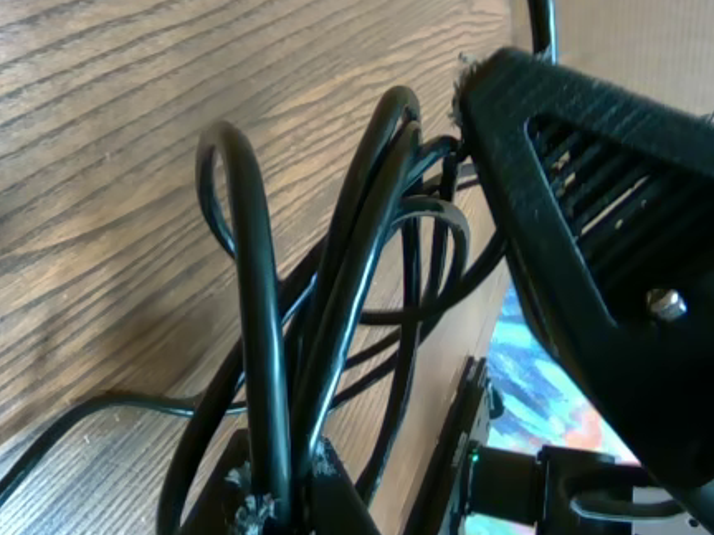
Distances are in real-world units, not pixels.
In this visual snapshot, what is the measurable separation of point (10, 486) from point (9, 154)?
93 millimetres

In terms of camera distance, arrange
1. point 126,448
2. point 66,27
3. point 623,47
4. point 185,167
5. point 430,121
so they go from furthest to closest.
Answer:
point 623,47
point 430,121
point 185,167
point 126,448
point 66,27

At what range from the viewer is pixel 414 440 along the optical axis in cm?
47.0

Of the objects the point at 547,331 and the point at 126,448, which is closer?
the point at 547,331

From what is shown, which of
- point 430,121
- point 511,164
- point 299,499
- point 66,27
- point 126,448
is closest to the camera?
point 299,499

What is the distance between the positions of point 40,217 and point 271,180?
4.92 inches

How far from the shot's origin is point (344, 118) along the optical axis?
32.7 centimetres

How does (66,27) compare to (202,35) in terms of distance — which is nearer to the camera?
(66,27)

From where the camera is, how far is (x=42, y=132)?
145 millimetres

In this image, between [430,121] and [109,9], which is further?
[430,121]

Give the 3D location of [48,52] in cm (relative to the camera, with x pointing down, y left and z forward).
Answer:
(-6.3, 9.0, 14.6)

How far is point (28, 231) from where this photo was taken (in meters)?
0.142

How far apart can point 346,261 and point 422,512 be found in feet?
1.478

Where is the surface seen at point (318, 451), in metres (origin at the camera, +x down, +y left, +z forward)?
(0.028, 0.006, 0.082)

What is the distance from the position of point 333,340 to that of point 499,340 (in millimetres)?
1107

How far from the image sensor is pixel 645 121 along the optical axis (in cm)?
11.6

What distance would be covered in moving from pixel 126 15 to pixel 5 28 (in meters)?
0.046

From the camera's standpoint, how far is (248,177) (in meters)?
0.080

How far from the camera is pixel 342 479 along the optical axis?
7.4 cm

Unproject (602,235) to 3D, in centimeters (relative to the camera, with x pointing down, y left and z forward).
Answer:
(-0.7, -5.2, 12.1)

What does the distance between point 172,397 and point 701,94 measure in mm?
851

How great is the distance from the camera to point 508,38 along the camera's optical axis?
810mm

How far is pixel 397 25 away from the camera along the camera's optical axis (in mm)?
403
